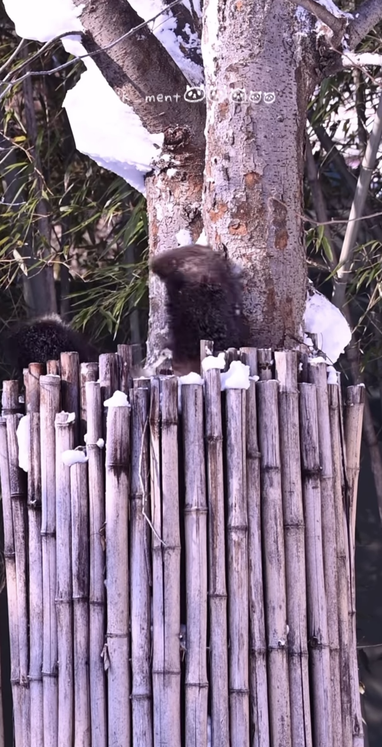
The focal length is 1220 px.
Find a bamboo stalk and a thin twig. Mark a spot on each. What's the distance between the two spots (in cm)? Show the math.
Bamboo stalk: pixel (353, 446), depth ≈ 467.1 cm
Thin twig: pixel (144, 488), depth ≈ 416.4 cm
Gap in the image plane ≈ 78.8 cm
Depth gap = 467.1 - 416.4 = 50.7 cm
Total distance = sqrt(gap in the image plane^2 + depth gap^2) = sqrt(78.8^2 + 50.7^2) = 93.7 cm
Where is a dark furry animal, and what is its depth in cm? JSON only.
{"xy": [200, 302], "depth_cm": 448.1}
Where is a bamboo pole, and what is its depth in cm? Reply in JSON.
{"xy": [329, 538], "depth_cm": 433.8}
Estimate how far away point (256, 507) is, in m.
4.21
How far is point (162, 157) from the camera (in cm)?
512.7
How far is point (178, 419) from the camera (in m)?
4.22
